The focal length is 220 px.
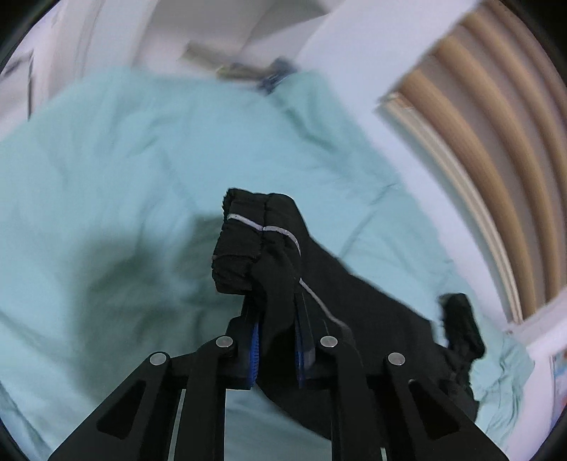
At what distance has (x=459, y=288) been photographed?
1.960 ft

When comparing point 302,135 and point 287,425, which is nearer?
point 287,425

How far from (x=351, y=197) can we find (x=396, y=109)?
385 mm

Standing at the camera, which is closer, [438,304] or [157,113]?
[157,113]

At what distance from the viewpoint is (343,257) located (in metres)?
0.321

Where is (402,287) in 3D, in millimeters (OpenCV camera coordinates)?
(248, 93, 386)

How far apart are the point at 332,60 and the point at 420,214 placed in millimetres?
601

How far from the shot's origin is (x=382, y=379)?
0.060m

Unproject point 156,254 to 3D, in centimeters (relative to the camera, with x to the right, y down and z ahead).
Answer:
(-10.9, 1.1, 17.1)

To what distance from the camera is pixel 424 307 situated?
0.412 metres

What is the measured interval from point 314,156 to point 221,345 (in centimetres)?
45.9

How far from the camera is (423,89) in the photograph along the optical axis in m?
0.437

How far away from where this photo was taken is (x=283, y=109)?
1.586 ft

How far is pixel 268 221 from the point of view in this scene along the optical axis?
0.418 feet

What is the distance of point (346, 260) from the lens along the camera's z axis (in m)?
0.321

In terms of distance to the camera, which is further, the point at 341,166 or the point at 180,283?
the point at 341,166

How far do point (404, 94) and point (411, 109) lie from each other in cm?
5.3

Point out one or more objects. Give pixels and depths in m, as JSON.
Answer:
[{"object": "teal bed cover", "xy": [106, 170], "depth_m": 0.162}]
